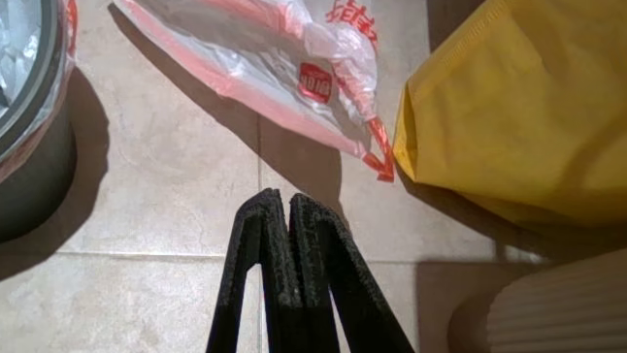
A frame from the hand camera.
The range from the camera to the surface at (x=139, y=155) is twenty-seven inches.
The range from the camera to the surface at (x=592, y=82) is twenty-one inches.
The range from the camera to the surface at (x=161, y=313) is twenty-five inches.
